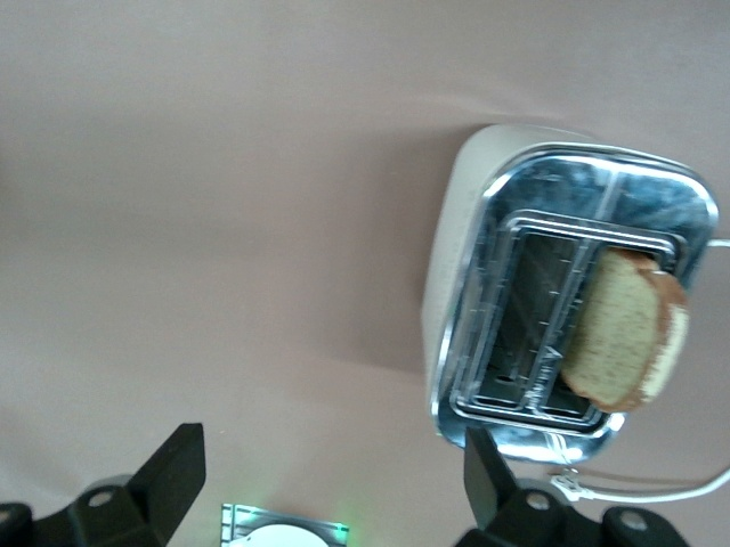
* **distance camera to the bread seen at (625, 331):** 0.280 m.
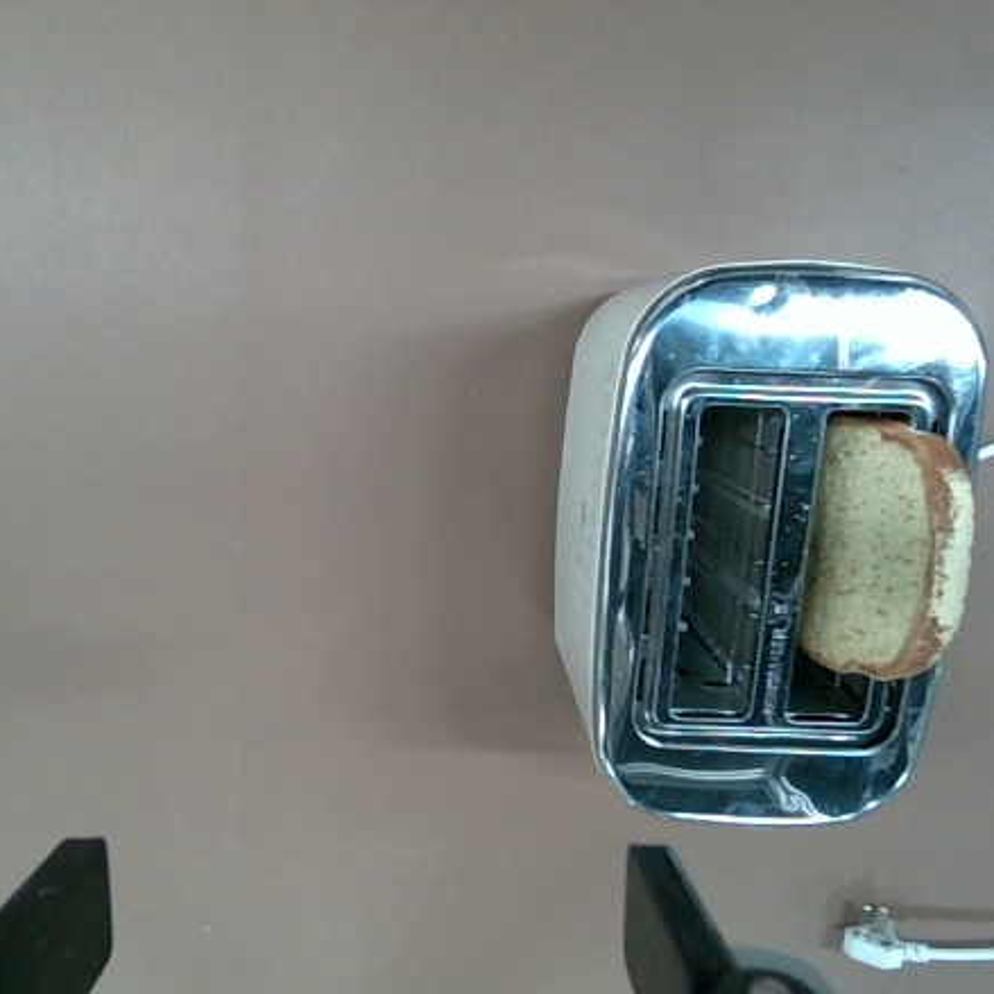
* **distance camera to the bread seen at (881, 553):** 0.348 m.
